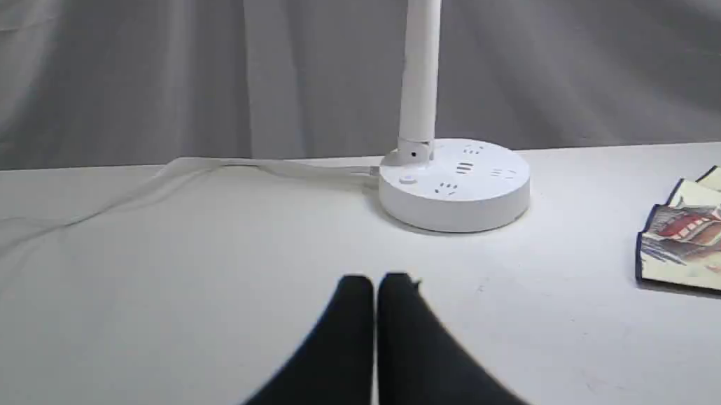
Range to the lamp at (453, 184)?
Around 56.4 cm.
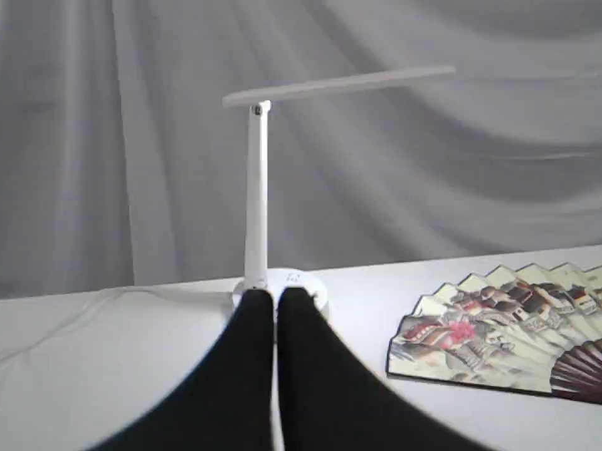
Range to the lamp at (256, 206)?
Around 77.8 cm.
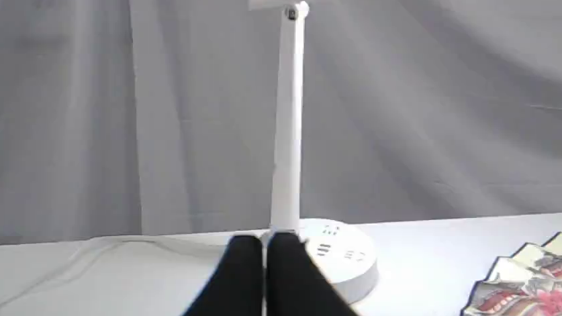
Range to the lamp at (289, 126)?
Around 65.8 cm.
